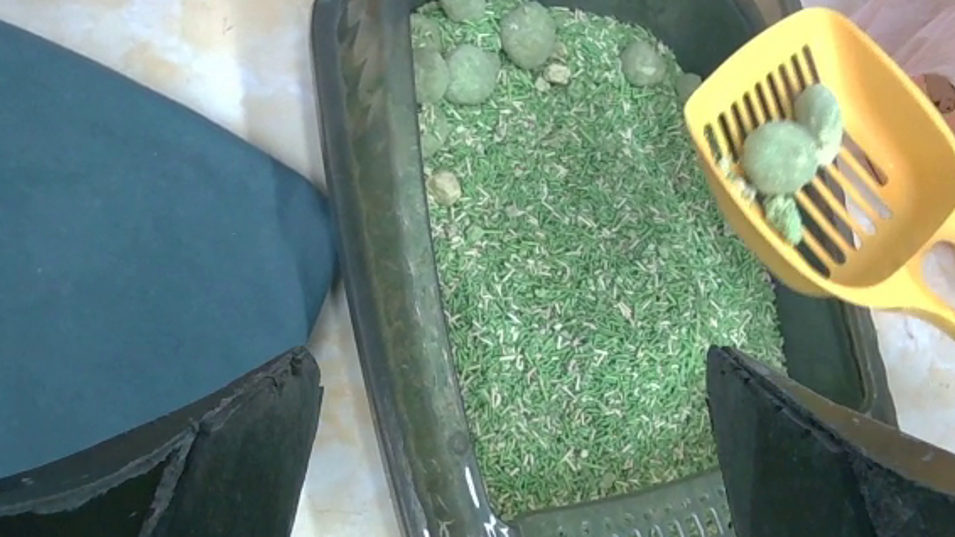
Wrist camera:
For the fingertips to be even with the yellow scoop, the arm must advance one hundred twenty-two millimetres.
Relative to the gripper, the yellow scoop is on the right.
